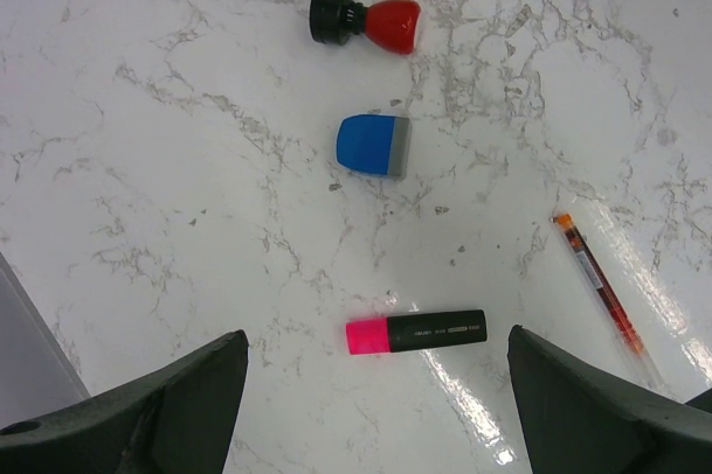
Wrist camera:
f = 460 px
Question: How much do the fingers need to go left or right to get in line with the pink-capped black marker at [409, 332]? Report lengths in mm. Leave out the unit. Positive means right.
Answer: 23

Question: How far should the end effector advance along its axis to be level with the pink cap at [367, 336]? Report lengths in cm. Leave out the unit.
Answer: 10.9

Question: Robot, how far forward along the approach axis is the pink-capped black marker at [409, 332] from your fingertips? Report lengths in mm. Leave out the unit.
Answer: 108

